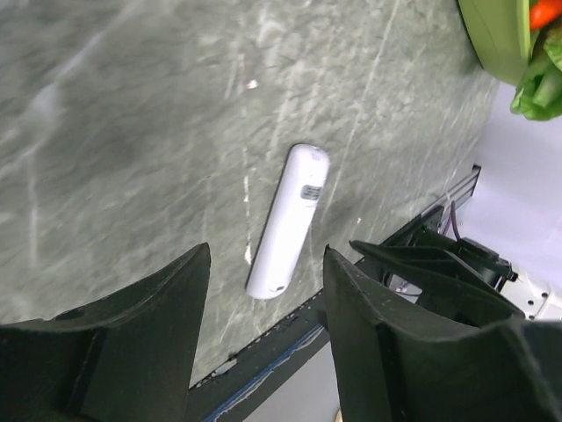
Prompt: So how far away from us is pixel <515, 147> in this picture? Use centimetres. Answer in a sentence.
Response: Seen from the camera, pixel <515, 147> lies at a depth of 67.7 centimetres.

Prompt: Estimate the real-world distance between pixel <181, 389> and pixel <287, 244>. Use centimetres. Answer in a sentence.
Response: As the crow flies, pixel <181, 389> to pixel <287, 244> is 19.4 centimetres.

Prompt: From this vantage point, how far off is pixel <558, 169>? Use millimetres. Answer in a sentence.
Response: The range from the camera to pixel <558, 169> is 639 millimetres.

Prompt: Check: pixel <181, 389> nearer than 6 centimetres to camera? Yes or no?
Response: No.

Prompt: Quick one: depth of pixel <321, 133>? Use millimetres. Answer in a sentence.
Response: Relative to the camera, pixel <321, 133> sits at a depth of 303 millimetres.

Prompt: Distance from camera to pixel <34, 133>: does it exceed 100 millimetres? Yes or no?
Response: Yes.

